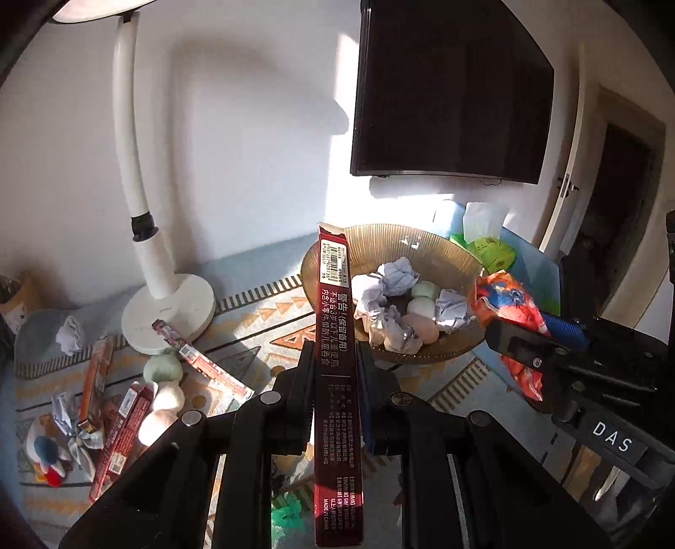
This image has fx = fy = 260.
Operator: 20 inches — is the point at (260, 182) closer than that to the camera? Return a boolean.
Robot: True
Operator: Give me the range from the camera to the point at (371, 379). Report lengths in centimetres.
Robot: 8.9 centimetres
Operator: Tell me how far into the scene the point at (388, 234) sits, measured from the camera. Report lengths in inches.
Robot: 17.0 inches
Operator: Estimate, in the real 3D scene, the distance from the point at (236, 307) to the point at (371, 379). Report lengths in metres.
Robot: 0.307 metres
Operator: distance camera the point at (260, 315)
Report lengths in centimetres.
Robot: 34.7 centimetres
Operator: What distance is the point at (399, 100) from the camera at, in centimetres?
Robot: 32.0 centimetres
